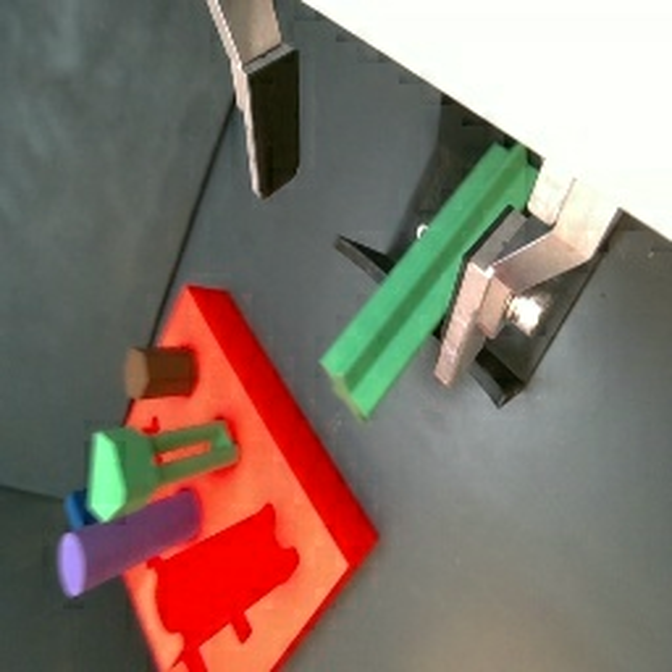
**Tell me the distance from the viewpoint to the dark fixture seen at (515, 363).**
around 260mm

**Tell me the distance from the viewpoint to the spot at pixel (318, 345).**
around 351mm

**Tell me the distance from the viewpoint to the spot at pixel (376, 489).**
around 321mm

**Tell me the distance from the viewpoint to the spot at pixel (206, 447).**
around 354mm

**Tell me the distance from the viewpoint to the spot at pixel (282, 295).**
around 373mm

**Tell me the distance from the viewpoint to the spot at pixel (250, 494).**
around 326mm

